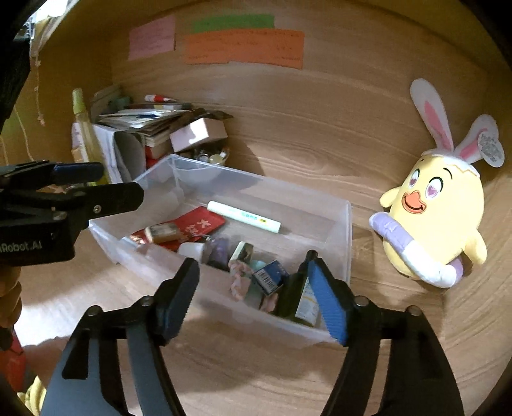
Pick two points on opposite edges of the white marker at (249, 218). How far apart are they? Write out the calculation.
Actual size ≈ 11.0 cm
Opposite edges: (207, 205), (280, 228)
Apparent size = √((280 - 207)² + (228 - 205)²) = 77 px
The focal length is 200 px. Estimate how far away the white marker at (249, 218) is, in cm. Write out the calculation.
Distance = focal length × actual size / apparent size = 200 × 11.0 / 77 = 28.6 cm
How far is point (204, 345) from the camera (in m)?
0.16
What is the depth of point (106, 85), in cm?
32.3
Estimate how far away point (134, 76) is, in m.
0.31
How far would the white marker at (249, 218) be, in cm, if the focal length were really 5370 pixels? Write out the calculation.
Distance = focal length × actual size / apparent size = 5370 × 11.0 / 77 = 767.1 cm
